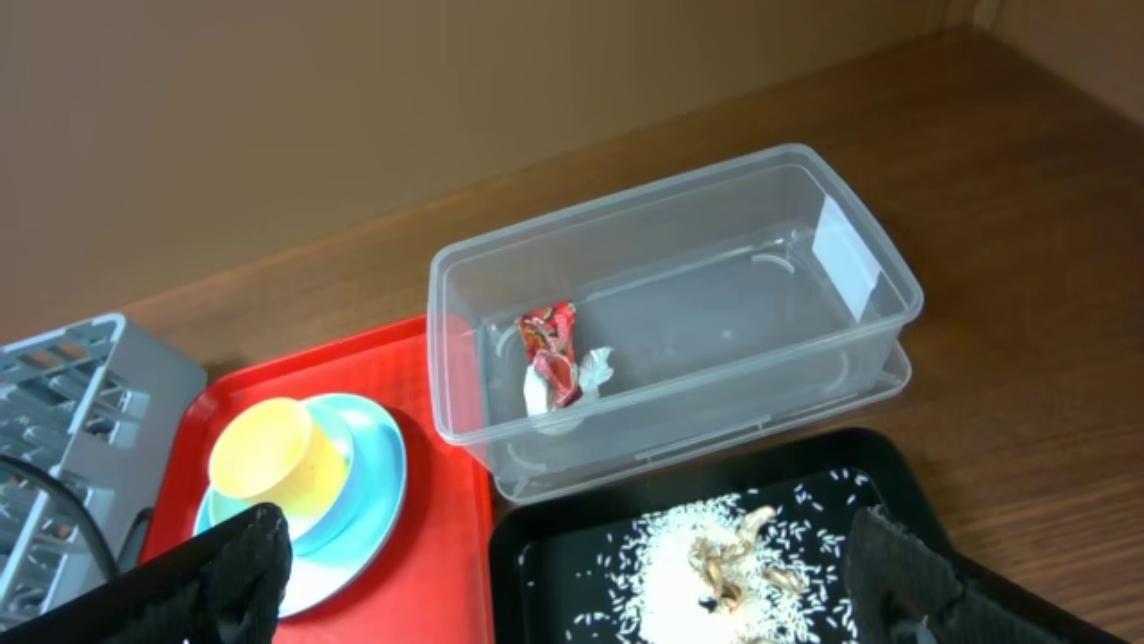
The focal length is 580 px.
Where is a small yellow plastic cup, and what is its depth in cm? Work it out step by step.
Location: (276, 458)
Edges: (226, 428), (338, 493)
Size in the image = sqrt((338 - 226)^2 + (493 - 428)^2) = 129 px
Physical size ≈ 9.4 cm
Distance = focal length * physical size / size in the image = 580 * 9.4 / 129 = 42.3 cm
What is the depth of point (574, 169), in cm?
66.5
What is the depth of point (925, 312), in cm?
45.1
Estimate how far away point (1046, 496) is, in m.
0.354
